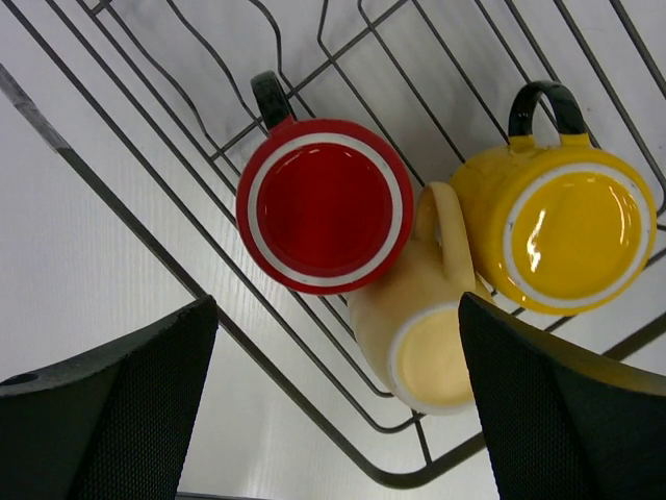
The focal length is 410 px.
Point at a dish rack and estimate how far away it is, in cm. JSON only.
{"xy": [142, 56], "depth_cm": 26.7}
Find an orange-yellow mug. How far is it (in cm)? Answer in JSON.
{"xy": [560, 219], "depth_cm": 18.9}
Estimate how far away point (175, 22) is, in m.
0.262
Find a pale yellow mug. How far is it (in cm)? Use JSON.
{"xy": [403, 313], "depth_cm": 18.1}
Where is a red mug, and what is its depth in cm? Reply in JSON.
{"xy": [325, 205], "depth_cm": 18.4}
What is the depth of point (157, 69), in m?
0.269
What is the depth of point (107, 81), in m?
0.270
